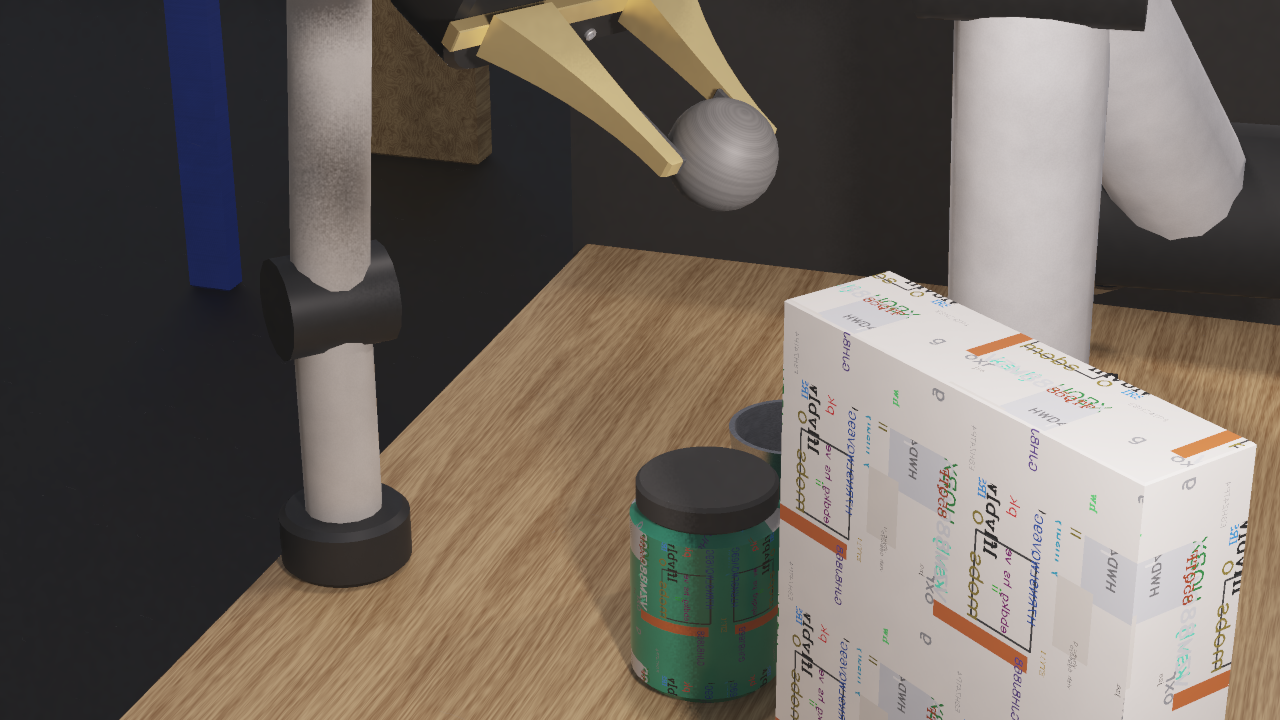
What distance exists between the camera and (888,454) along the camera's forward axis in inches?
34.80

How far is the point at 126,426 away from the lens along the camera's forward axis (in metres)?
2.888

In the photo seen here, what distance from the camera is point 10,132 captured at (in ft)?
12.981

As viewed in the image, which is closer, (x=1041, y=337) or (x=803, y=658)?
(x=803, y=658)

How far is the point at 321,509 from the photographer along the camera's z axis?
50.51 inches

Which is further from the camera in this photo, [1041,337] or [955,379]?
[1041,337]

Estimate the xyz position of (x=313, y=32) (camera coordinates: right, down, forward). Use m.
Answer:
(-0.163, -0.163, 1.143)

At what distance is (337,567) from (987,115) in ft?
1.488

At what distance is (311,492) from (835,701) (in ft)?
1.402

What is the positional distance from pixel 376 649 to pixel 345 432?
0.401 feet

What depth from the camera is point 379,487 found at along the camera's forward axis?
1.294 meters

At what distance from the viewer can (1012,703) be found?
0.856 m

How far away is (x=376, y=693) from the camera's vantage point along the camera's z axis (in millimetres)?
1188

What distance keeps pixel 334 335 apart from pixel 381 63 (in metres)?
2.592

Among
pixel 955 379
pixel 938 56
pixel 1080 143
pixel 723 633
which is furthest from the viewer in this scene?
pixel 938 56

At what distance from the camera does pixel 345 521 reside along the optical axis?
4.212ft

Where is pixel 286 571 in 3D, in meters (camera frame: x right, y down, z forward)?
(-0.201, 0.121, 1.305)
